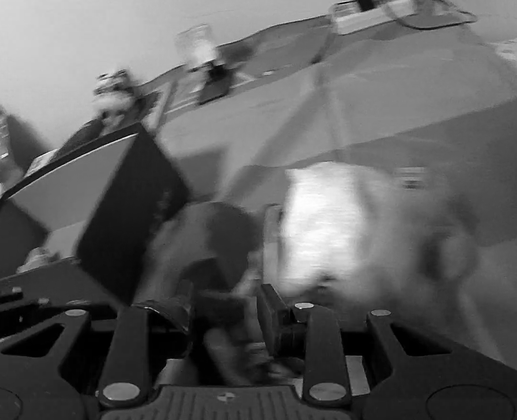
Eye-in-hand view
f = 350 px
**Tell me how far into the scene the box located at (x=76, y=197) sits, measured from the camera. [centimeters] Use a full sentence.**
The box located at (x=76, y=197) is at a depth of 46.2 centimetres.

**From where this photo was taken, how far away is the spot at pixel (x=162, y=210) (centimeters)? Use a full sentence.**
The scene depth at the spot at pixel (x=162, y=210) is 35.6 centimetres.

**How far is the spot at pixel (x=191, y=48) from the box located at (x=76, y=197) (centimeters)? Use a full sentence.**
The real-world distance between the spot at pixel (x=191, y=48) and the box located at (x=76, y=197) is approximately 33.4 centimetres.

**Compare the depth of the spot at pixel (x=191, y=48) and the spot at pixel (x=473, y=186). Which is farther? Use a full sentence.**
Measured from the camera, the farther of the spot at pixel (x=191, y=48) and the spot at pixel (x=473, y=186) is the spot at pixel (x=191, y=48).

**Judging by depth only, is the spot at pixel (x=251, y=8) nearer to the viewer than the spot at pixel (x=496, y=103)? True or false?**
False.

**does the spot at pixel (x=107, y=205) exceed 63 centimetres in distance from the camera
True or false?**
False.

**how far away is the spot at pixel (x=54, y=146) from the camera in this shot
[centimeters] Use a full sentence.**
The depth of the spot at pixel (x=54, y=146) is 87.0 centimetres.

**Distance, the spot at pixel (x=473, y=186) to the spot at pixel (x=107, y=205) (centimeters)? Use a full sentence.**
Measured point to point, the spot at pixel (x=473, y=186) and the spot at pixel (x=107, y=205) are 30.9 centimetres apart.

